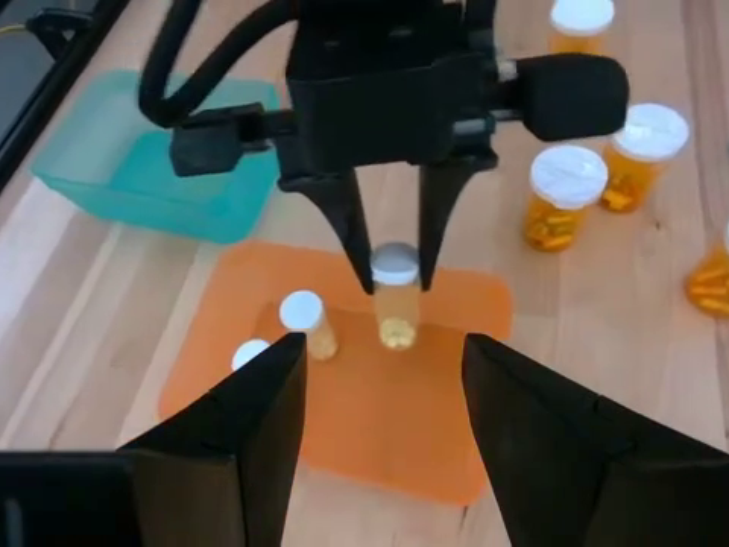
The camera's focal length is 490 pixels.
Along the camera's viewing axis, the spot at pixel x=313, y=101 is 14 centimeters out.
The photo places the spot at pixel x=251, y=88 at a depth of 40 centimeters.
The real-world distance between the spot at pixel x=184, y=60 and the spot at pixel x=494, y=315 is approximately 46 centimeters.
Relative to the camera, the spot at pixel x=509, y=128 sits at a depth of 43 centimeters.
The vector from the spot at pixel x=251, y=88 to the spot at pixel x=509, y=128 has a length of 22 centimeters.
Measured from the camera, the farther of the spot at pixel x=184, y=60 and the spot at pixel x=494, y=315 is the spot at pixel x=184, y=60.
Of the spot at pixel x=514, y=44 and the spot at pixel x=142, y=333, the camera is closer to the spot at pixel x=142, y=333.
